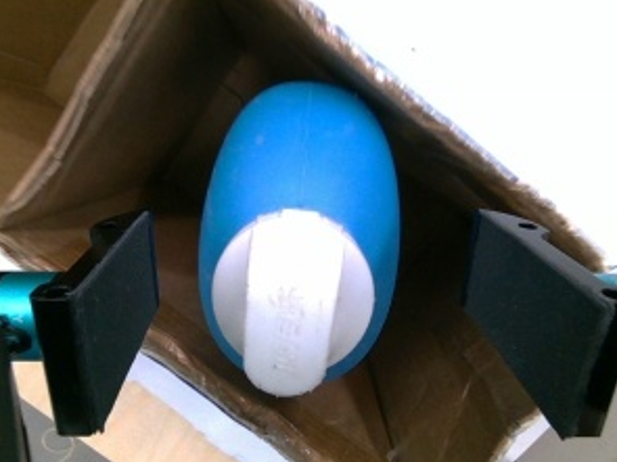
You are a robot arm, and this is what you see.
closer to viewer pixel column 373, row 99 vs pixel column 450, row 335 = pixel column 373, row 99
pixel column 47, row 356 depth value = 6.8 cm
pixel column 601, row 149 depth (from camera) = 27.3 cm
